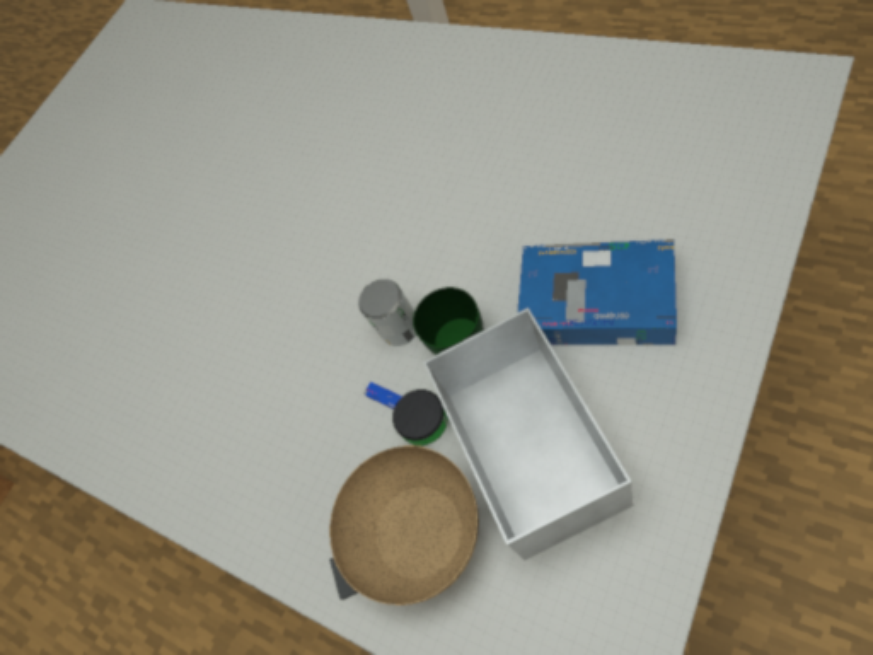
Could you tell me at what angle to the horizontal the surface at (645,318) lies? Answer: About 1°
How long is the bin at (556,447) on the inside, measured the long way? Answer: About 10.7 in
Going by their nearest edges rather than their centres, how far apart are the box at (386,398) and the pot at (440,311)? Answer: About 3.3 in
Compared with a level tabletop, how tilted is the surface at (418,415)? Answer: About 0°
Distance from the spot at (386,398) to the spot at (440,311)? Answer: About 6.6 in
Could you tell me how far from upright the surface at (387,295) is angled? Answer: About 89°
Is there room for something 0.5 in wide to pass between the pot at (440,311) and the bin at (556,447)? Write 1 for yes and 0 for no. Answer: 1
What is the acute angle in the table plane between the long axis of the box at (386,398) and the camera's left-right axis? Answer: About 30°
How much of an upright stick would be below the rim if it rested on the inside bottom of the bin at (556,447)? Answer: About 5.3 in
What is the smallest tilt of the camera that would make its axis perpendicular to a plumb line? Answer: About 58°
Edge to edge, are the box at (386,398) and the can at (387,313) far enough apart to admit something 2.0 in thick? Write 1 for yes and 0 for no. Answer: 1
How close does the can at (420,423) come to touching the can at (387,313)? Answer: About 3.9 in
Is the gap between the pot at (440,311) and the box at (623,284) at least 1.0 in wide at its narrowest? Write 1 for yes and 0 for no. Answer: 1
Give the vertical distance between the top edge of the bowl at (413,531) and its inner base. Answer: About 3.1 in
